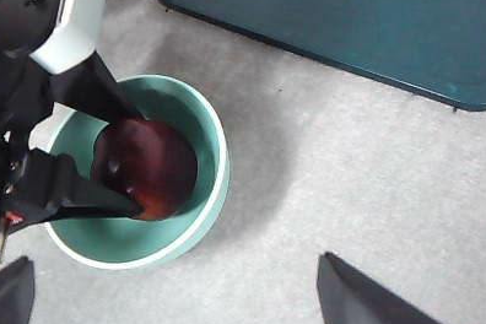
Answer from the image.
forward gap from fingertips along the gripper's axis to the teal bowl seen at 112,244	18.0 cm.
the plum seen at 145,160 forward separation from the gripper tips along the gripper's axis	17.1 cm.
end effector lateral offset to the plum seen at 145,160	Left: 1.7 cm.
